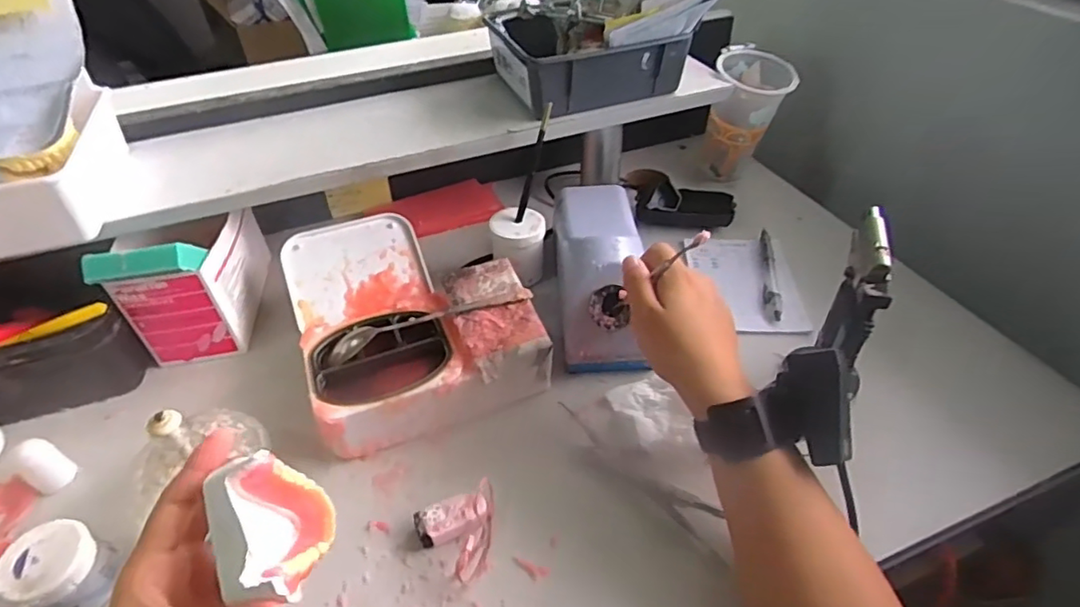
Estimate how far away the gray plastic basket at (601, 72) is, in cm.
63.5
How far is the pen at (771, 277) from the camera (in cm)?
61.0
